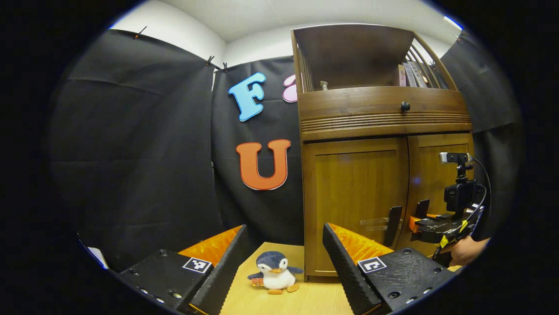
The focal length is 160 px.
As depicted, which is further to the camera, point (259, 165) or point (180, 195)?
point (259, 165)

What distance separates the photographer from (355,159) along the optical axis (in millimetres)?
335

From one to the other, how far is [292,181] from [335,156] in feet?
1.49

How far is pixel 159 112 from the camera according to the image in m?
0.57

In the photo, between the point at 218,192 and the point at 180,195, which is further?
the point at 218,192

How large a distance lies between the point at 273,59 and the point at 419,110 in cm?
92.4

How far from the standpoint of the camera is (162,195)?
552 millimetres

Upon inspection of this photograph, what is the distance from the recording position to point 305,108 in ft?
1.23

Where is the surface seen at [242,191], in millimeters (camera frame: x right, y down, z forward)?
(-205, 207, 827)

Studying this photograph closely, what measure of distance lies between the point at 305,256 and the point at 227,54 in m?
1.84

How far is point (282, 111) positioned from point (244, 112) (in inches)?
8.90

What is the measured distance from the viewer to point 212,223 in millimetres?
729

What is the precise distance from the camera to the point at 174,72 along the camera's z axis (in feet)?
2.02

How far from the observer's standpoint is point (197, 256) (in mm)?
78

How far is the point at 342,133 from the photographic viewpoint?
0.34 metres

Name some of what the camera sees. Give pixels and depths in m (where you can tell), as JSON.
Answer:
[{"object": "wooden table", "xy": [291, 308]}, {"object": "round knob", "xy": [406, 106], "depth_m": 0.273}, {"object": "plush penguin", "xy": [275, 273], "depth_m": 0.346}, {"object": "wooden shoe cabinet", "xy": [385, 125], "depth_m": 0.304}]

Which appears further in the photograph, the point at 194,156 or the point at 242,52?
the point at 242,52

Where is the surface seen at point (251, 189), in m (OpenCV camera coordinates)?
(-0.148, 0.195, 0.824)
